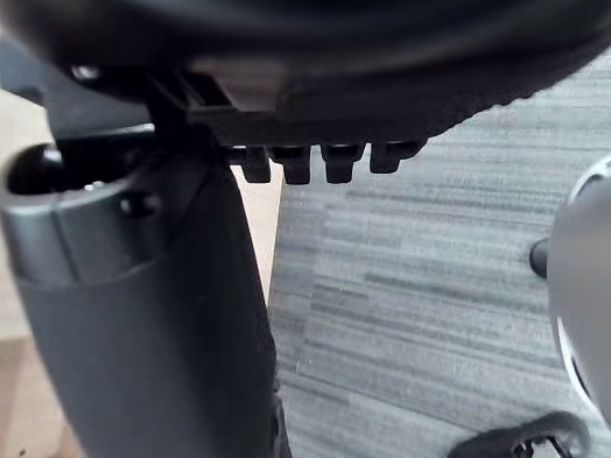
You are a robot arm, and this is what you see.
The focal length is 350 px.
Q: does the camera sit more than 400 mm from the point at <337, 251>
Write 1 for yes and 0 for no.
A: 1
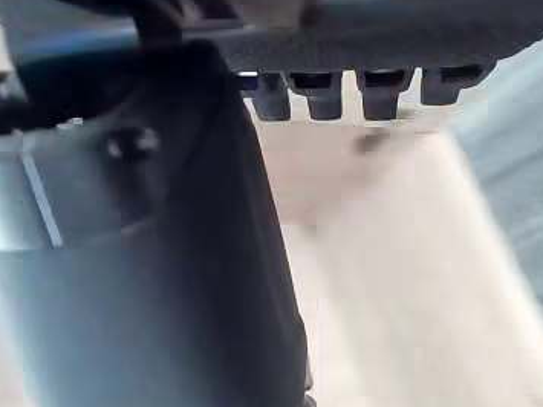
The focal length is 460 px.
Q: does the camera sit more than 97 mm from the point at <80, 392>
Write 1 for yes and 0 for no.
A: 0
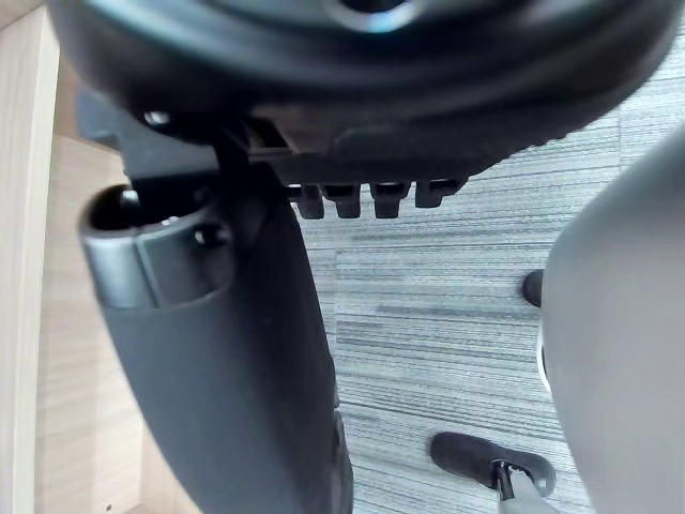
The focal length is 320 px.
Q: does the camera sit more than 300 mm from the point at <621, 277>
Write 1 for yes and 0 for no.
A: 0
